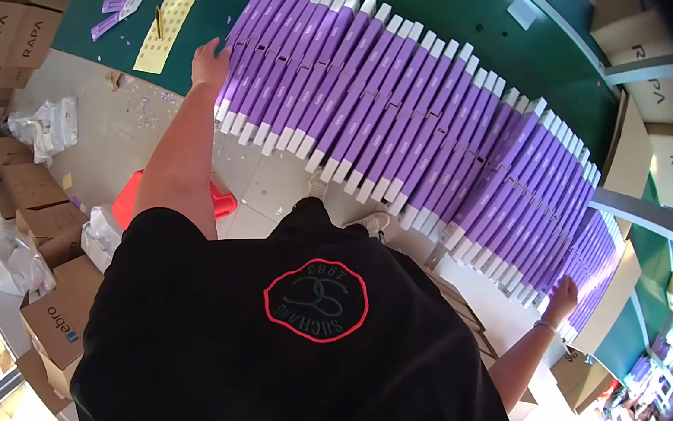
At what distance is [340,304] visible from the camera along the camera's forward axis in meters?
0.194

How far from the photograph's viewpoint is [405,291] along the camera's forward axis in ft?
0.759

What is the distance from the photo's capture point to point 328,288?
8.11 inches

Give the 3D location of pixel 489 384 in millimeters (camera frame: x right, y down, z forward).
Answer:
(196, 207, 236)

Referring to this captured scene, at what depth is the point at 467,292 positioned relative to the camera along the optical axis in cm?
137.3

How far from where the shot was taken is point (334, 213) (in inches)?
50.58

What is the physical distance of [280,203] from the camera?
1.308m

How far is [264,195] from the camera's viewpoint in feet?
4.305

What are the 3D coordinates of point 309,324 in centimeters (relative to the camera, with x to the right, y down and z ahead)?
(-1.7, 7.8, 17.1)

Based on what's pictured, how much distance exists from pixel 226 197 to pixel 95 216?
0.983m

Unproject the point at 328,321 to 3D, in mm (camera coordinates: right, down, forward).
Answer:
(-4, 78, 179)

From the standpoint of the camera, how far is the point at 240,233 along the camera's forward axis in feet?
4.353

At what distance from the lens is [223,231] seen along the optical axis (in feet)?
4.344
